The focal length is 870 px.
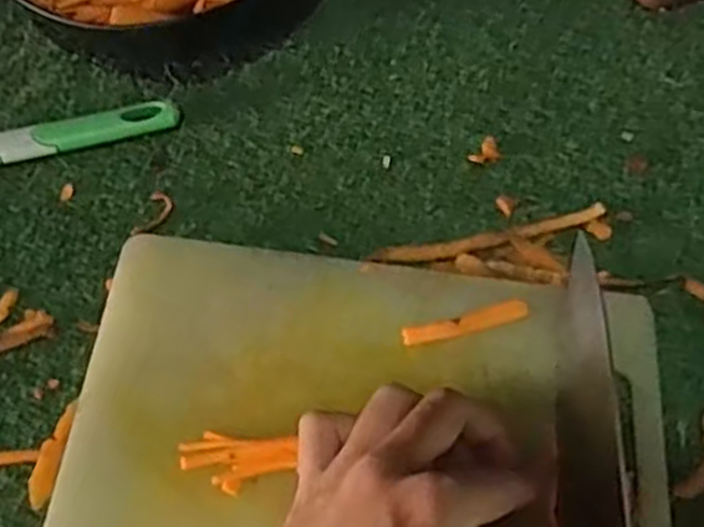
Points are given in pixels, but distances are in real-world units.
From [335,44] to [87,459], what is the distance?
271 millimetres

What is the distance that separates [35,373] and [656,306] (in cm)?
28.6

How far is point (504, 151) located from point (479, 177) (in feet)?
0.07

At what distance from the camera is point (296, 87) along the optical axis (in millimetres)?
481

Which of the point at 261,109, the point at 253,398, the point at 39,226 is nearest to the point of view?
the point at 253,398

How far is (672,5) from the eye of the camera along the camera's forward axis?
520 millimetres

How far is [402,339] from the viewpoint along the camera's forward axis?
0.39 m

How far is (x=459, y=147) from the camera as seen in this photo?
0.46 meters

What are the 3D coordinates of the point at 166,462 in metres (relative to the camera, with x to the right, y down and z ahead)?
(-0.077, 0.082, 0.356)

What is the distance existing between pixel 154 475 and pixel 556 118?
276 mm

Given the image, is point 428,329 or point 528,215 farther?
point 528,215

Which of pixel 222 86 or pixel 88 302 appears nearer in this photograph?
pixel 88 302

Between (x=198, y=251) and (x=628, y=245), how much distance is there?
206mm

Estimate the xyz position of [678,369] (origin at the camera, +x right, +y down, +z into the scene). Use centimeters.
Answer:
(14.3, 4.7, 40.6)

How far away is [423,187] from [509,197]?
0.139 ft

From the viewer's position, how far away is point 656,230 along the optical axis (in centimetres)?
44.2

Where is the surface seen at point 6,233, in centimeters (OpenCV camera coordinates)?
(-17.3, -1.5, 42.2)

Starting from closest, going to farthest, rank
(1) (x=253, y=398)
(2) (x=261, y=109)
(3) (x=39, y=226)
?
(1) (x=253, y=398) → (3) (x=39, y=226) → (2) (x=261, y=109)

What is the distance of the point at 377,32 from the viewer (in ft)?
1.65

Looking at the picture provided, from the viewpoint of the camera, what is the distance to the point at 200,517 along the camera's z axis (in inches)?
13.72

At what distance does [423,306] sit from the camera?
1.320 feet

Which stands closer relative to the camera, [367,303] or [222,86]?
[367,303]

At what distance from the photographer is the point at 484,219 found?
43.8 centimetres
